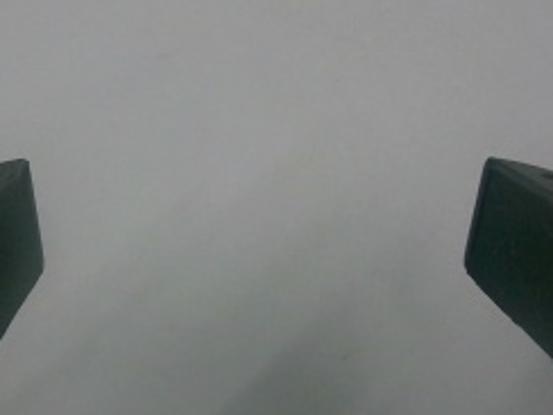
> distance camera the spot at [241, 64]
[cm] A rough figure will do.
21 centimeters
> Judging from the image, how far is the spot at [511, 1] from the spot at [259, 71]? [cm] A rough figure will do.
11 centimeters
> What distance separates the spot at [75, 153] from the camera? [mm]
192 millimeters
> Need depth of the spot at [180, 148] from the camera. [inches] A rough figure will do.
7 inches
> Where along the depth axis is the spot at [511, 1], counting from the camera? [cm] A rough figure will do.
22 centimeters
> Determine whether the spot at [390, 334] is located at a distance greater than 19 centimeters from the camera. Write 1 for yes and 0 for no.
0
